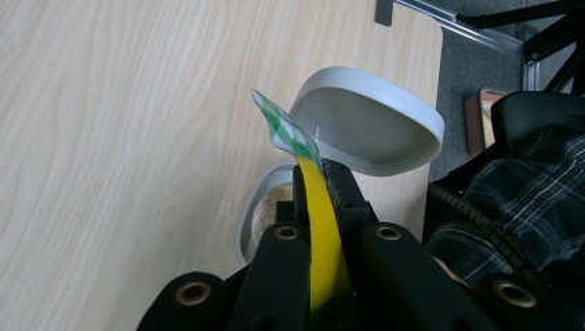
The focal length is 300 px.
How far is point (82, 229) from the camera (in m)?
0.248
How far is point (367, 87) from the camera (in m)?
0.127
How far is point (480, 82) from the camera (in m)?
1.246
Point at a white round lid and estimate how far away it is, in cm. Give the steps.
Location: (374, 127)
Opposite edges: (299, 94), (437, 154)
Span in pixels = √((437 − 299)² + (154 − 94)²) = 150 px
Real span ≈ 7.3 cm
Depth = focal length × real span ÷ span in pixels = 300 × 7.3 ÷ 150 = 14.6 cm
